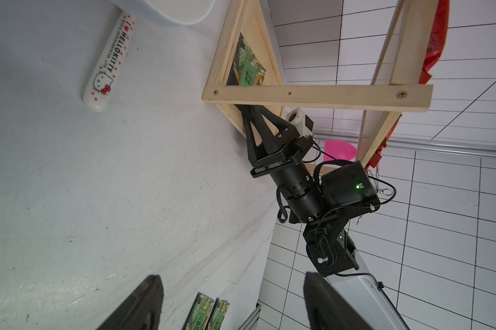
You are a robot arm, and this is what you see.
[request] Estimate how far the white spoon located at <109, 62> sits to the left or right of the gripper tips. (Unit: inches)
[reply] 3.7 in left to line up with the white spoon located at <109, 62>.
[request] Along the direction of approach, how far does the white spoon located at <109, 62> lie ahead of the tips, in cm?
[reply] Looks like 11.1 cm.
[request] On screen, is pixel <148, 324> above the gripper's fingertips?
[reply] No.
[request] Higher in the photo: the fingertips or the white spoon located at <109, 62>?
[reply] In the photo, the white spoon located at <109, 62> appears higher than the fingertips.
